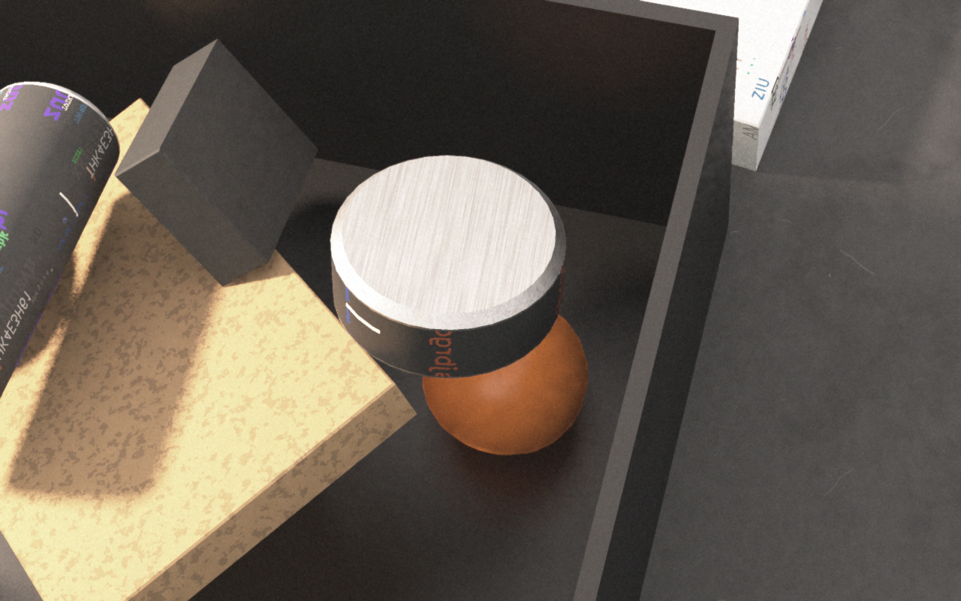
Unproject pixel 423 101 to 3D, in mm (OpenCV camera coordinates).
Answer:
(-24, -83, 895)

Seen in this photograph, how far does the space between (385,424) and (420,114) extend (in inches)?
7.39

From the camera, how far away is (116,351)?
0.82 m

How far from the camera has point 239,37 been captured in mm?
886

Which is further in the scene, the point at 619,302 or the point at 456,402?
the point at 619,302

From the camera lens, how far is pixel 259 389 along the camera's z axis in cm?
78.0

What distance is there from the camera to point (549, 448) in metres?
0.90

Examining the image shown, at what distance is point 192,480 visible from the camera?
0.77 meters

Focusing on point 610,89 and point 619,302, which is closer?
point 610,89

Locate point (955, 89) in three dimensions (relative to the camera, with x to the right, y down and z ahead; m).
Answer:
(0.214, -0.095, 0.962)

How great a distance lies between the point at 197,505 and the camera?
0.76 m

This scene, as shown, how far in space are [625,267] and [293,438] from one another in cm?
22.7

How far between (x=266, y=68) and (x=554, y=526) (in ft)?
0.75

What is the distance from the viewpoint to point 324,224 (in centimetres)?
95.5

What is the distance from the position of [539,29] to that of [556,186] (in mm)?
128

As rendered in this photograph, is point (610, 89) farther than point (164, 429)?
Yes

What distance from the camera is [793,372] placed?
0.91 metres
